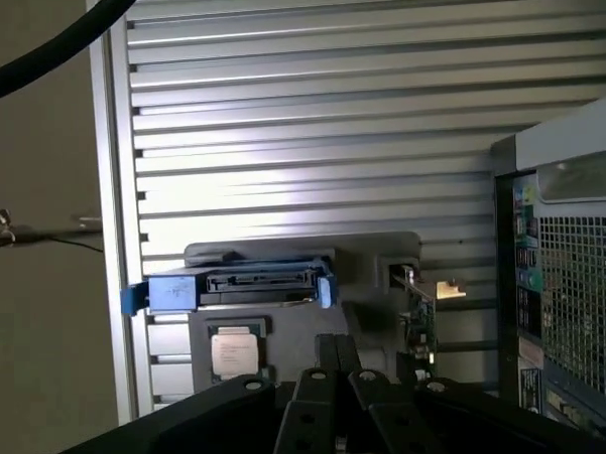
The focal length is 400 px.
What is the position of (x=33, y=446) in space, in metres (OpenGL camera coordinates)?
(-0.899, -0.735, -1.295)

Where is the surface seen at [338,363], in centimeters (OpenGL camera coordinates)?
(1.1, -4.3, -12.3)

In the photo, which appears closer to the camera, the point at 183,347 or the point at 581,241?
the point at 581,241

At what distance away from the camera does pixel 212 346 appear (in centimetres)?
35.6

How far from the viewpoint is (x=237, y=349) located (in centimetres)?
35.5

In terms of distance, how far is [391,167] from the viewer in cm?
36.8

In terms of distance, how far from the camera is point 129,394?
38.3 cm

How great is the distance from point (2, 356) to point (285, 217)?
1408 millimetres

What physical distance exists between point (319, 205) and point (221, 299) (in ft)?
0.578

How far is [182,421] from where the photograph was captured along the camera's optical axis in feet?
0.280

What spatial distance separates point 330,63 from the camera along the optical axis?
1.209 feet

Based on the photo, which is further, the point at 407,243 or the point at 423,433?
the point at 407,243

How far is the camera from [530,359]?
0.326 metres

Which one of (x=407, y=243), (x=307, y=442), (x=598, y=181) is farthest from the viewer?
(x=407, y=243)

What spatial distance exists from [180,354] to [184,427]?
0.321m

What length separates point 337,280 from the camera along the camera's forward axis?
36.1 centimetres

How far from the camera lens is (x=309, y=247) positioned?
1.190 ft

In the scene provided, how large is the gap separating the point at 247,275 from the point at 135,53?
0.279 meters

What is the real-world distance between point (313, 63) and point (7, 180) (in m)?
1.338

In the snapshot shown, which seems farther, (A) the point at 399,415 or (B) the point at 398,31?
(B) the point at 398,31

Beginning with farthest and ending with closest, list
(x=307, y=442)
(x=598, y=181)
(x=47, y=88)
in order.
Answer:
(x=47, y=88)
(x=598, y=181)
(x=307, y=442)

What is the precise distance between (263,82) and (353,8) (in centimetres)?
10.6

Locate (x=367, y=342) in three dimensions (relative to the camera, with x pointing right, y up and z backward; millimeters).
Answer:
(59, -106, -360)
